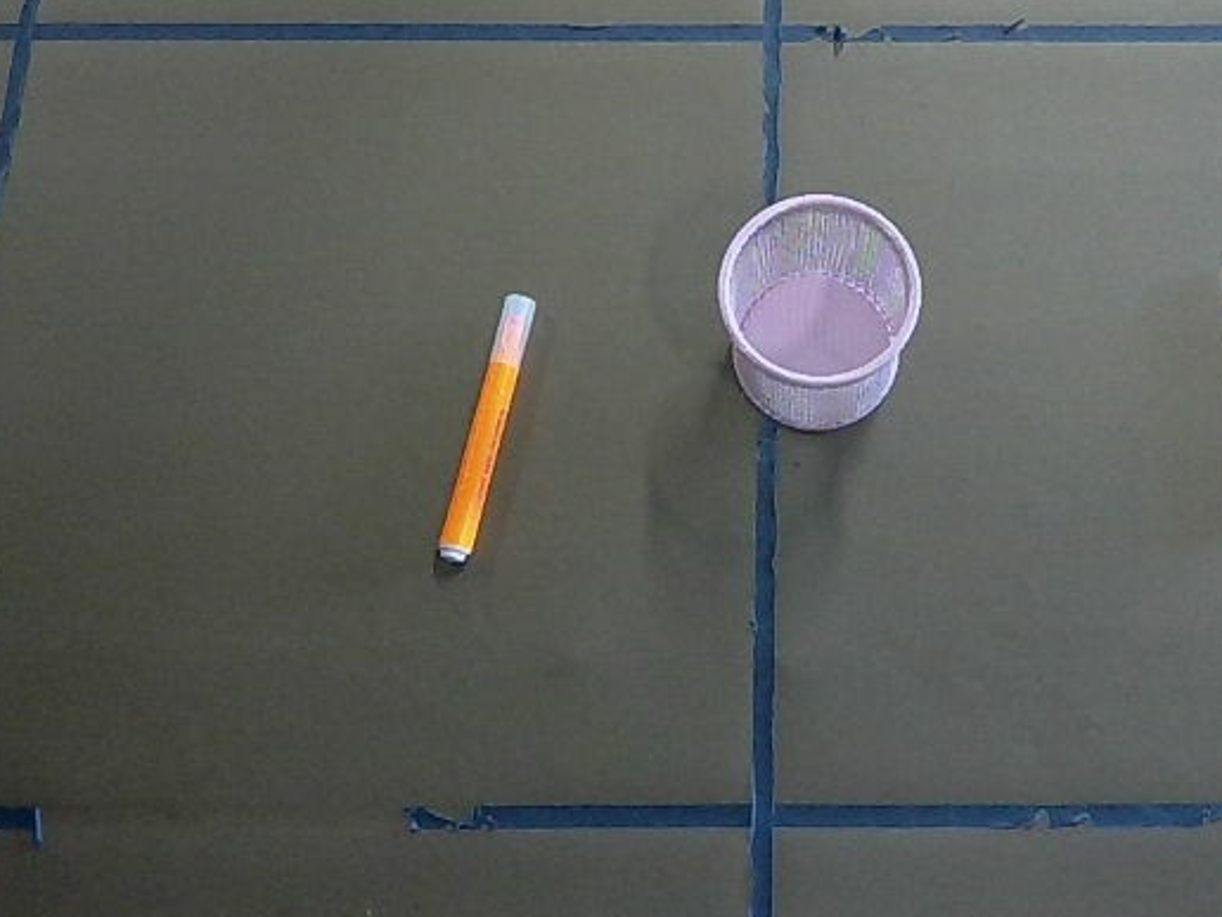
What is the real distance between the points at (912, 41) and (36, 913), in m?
0.595
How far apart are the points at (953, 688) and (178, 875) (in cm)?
36.0
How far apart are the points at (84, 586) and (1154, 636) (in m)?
0.512
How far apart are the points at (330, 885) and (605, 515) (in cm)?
20.3
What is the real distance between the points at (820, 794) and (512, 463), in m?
0.216
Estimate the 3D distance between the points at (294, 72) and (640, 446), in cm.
28.1
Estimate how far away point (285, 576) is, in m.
0.793
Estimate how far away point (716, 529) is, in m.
0.805
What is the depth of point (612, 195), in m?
0.862
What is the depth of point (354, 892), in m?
0.740
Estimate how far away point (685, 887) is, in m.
0.745
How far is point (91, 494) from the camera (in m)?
0.805
